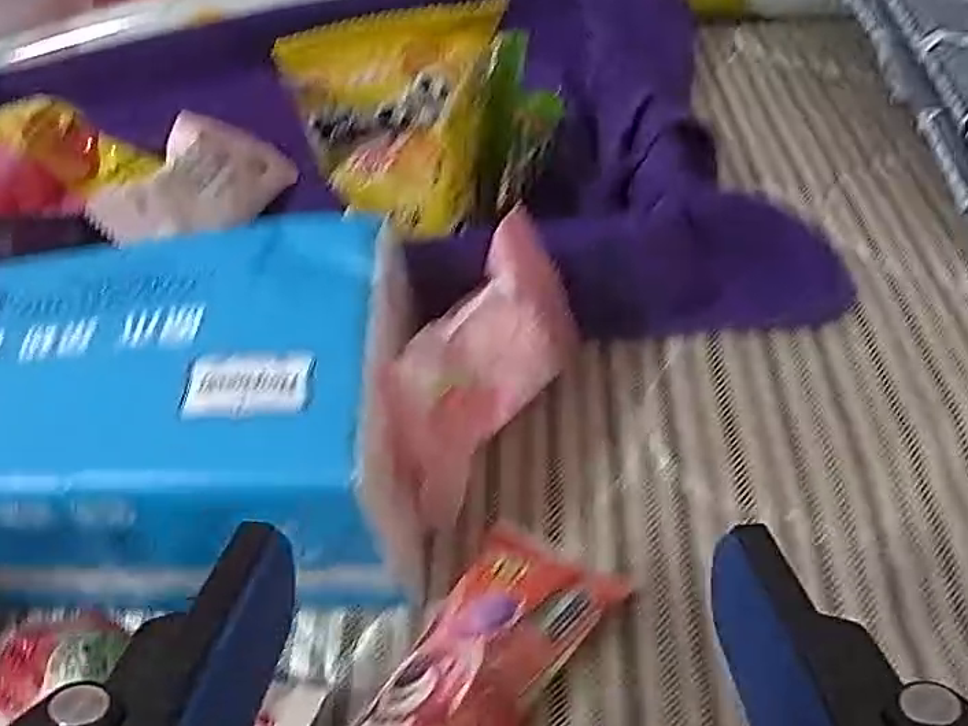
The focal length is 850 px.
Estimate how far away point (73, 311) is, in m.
0.187
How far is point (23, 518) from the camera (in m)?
0.159
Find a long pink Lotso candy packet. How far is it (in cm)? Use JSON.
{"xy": [527, 606], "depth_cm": 17.0}
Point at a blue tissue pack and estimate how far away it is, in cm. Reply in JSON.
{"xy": [62, 426], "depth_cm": 16.3}
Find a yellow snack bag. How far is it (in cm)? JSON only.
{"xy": [390, 92], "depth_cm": 22.7}
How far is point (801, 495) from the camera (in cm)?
20.0
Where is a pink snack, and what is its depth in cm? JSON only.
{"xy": [497, 352], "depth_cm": 20.1}
